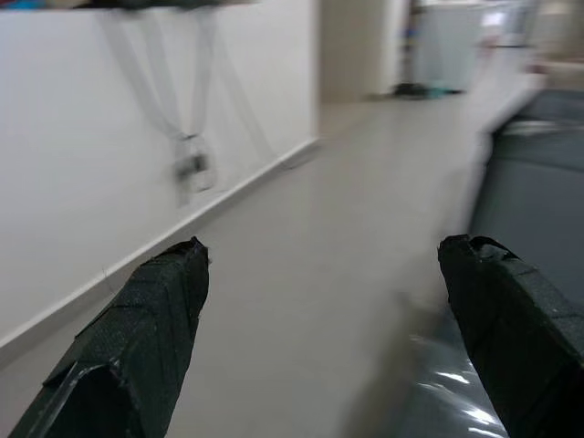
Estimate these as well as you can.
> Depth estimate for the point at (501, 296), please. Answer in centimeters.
7.4cm
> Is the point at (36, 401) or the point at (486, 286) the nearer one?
the point at (36, 401)
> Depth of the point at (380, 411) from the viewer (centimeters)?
84.1cm
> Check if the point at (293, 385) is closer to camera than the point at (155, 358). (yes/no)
no
